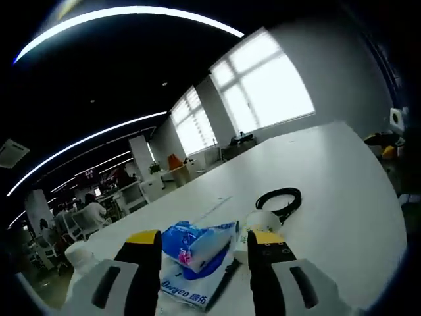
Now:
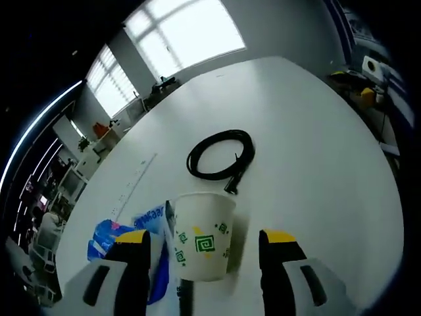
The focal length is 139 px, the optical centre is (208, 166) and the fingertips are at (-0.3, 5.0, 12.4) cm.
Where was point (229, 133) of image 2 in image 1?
[289, 189]
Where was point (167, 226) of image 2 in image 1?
[234, 233]
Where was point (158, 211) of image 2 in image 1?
[229, 225]
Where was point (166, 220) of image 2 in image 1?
[235, 231]
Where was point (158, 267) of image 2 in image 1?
[218, 254]
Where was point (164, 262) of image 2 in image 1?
[223, 252]
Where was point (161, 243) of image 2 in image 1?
[226, 242]
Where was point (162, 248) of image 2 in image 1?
[226, 244]
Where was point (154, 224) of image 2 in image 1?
[223, 231]
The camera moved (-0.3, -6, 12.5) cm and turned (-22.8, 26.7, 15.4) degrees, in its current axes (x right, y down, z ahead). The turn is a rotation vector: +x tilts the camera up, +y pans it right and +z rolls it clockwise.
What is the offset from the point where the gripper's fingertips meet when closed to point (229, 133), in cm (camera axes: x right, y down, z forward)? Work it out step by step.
In image 1: (289, 189)
Lens distortion: too large to triangulate
Depth by eye: about 29.0 cm
Right of the camera: about 4.6 cm
Down from the camera: about -7.1 cm
From the fingertips = (right, down, depth) - fingertips = (4.6, -7.1, 29.0) - (-0.3, 5.0, 12.4) = (4.9, -12.1, 16.6) cm
Between the fingers? no
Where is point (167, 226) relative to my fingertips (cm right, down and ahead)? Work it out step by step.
In image 1: (234, 233)
Lens distortion: small
Corrected for the turn = (234, 233) rotated by (22.8, -26.7, -15.4) degrees = (177, 173)
Shift in y = 173 - 226 = -53 px
Pixels from centre = 173 - 166 = 7 px
Depth = (focal length * move down - pixels from centre * move ahead) / shift = (139 * (-6) - 7 * 12.5) / (-53) = (-834 - 87.5) / (-53) = -921.5 / (-53) = 17.4 cm
Right of the camera: about -5.7 cm
Down from the camera: about 8.2 cm
From the fingertips = (right, down, depth) - fingertips = (-5.7, 8.2, 17.4) - (-0.3, 5.0, 12.4) = (-5.4, 3.2, 5.0) cm
Between the fingers? no
